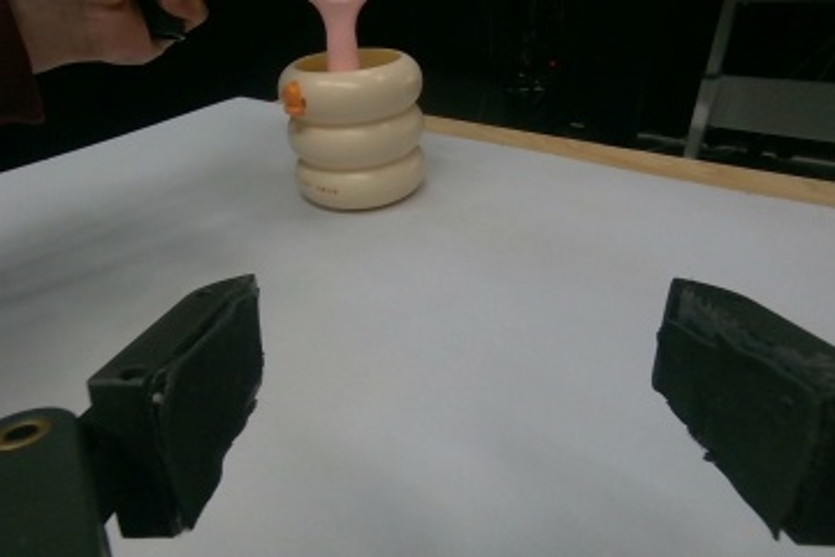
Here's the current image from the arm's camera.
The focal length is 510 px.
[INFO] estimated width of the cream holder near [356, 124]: 4 in
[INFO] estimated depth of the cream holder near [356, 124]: 13 in
